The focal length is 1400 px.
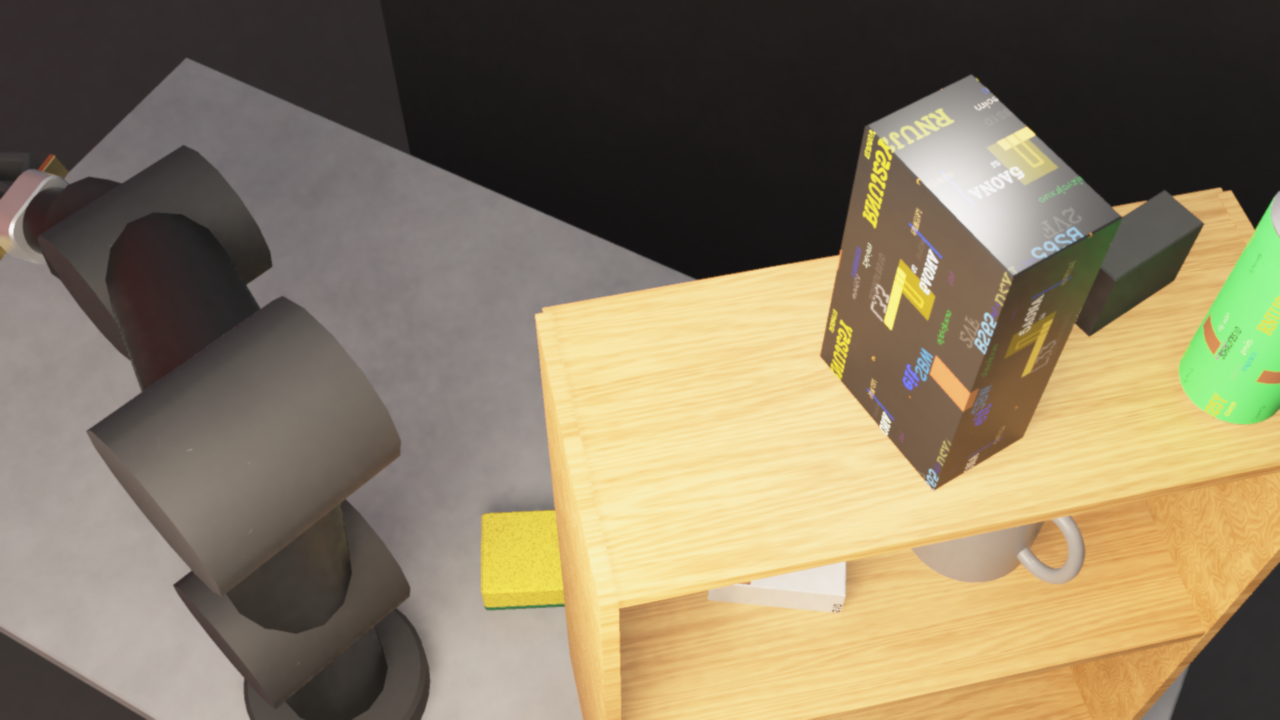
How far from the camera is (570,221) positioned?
6.570 ft

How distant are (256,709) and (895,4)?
35.47 inches

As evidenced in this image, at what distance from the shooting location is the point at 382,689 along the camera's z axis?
3.544 ft

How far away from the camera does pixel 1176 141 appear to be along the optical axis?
53.78 inches

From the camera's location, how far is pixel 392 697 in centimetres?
107.9

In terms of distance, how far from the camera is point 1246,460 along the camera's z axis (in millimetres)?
692

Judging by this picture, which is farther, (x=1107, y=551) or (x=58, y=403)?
(x=58, y=403)

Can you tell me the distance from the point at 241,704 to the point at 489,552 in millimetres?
228

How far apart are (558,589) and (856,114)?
697 mm

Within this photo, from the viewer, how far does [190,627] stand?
3.766 ft

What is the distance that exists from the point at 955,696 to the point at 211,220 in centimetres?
67.0

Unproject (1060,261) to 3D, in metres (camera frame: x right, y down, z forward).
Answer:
(0.166, -0.039, 0.553)

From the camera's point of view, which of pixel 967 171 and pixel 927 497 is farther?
pixel 927 497

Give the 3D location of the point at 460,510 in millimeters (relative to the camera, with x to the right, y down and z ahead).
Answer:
(-155, 130, 1208)

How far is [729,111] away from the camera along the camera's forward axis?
65.23 inches

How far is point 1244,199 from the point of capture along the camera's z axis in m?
1.378

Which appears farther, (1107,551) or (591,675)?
(1107,551)
